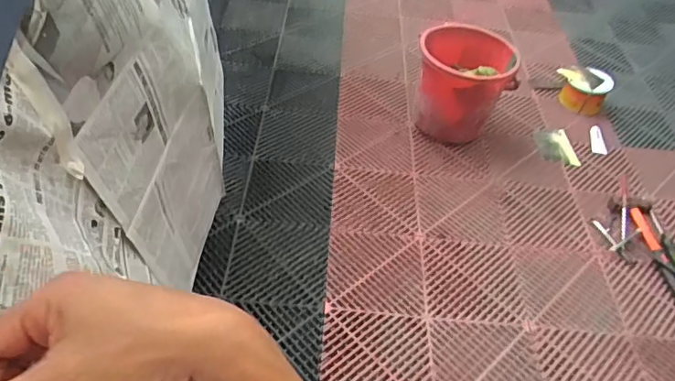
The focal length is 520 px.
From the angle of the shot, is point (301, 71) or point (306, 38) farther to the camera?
point (306, 38)

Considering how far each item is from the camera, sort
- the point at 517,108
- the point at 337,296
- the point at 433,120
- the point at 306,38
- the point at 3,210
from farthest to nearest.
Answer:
the point at 306,38, the point at 517,108, the point at 433,120, the point at 337,296, the point at 3,210

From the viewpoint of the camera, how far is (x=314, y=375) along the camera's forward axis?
0.89 m

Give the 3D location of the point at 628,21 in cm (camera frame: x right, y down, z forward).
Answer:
(122.4, -70.9, 217.5)

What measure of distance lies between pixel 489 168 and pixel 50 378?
4.080ft

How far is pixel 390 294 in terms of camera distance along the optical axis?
103.9 centimetres

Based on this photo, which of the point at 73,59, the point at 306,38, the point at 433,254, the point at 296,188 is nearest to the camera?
the point at 73,59

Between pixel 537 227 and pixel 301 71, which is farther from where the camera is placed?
pixel 301 71

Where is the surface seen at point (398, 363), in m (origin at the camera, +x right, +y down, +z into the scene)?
(0.108, 0.307, 0.921)

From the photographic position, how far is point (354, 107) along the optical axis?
4.851 feet

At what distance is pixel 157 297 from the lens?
0.852ft

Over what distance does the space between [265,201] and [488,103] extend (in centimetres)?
61.8

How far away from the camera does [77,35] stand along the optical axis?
0.44m

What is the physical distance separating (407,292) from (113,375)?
33.79 inches

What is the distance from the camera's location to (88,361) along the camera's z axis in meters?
0.23

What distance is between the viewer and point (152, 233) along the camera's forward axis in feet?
2.22

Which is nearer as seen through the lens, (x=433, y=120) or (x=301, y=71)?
(x=433, y=120)

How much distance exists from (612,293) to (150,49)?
1022 millimetres

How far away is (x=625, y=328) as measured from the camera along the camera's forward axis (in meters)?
1.05

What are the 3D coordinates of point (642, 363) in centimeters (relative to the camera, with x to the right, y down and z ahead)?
(58.5, 33.1, 99.3)

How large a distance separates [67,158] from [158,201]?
213 mm

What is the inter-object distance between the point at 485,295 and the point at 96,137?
815 millimetres

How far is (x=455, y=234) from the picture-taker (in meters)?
1.18
